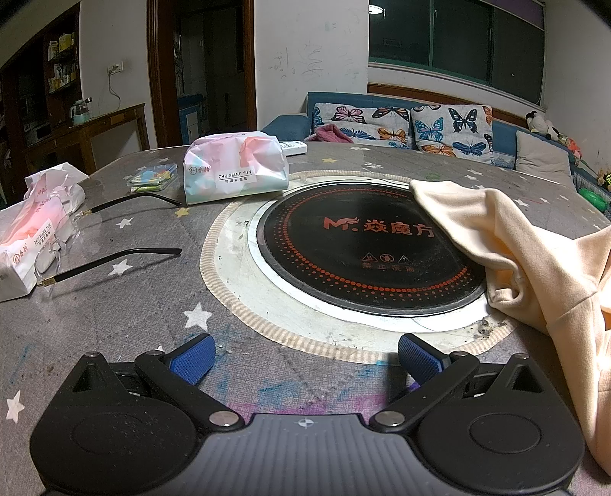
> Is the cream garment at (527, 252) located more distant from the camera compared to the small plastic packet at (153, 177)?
no
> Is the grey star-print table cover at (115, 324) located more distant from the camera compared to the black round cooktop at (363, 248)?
no
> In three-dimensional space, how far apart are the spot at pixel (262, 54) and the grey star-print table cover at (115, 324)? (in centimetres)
Around 204.9 centimetres, point to point.
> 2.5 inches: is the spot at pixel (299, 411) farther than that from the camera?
yes
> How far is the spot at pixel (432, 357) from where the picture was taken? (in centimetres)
Around 10.4 centimetres.
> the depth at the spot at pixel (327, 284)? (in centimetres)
Around 20.5 centimetres.
